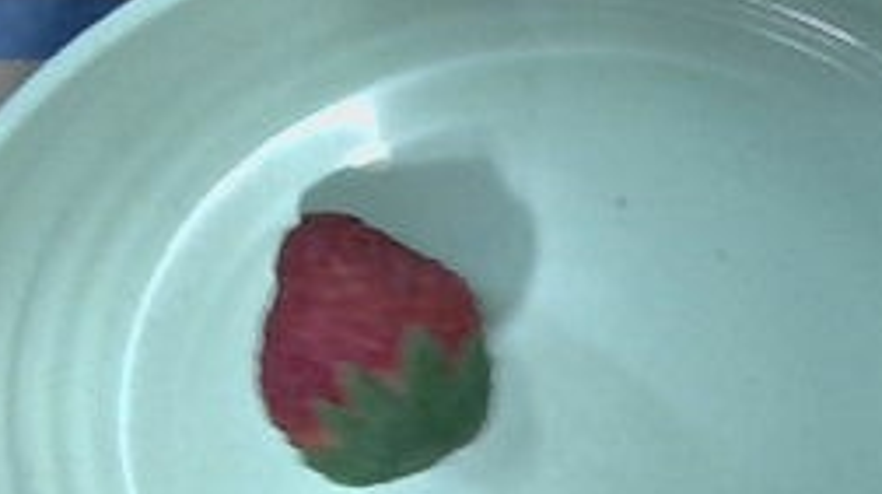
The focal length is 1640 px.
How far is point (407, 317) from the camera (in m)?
0.223
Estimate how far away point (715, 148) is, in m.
0.223
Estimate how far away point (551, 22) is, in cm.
21.0
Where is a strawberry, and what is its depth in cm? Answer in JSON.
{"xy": [376, 352], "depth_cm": 22.2}
